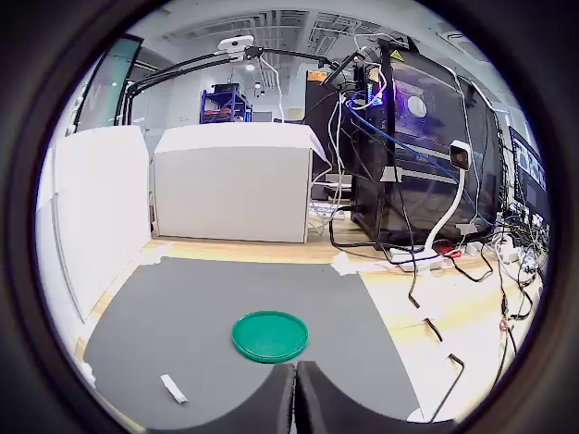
Operator: Which is at less depth: the spot at (390, 405) or the lid at (270, 336)?
Robot: the spot at (390, 405)
Operator: the spot at (294, 150) further than 10 in from cam
Robot: yes
Operator: Range to the spot at (228, 108), in inches?
Robot: 162.0 in
Operator: From where the camera is, is the spot at (260, 166) the more distant one compared to the spot at (301, 292)?
Robot: yes
Operator: Is the spot at (336, 102) in front of the spot at (386, 210), as seen from the camera?
Robot: no
Operator: I want to know how far the spot at (386, 210) is from the lid at (270, 336). I need it in inches.
Robot: 13.3 in
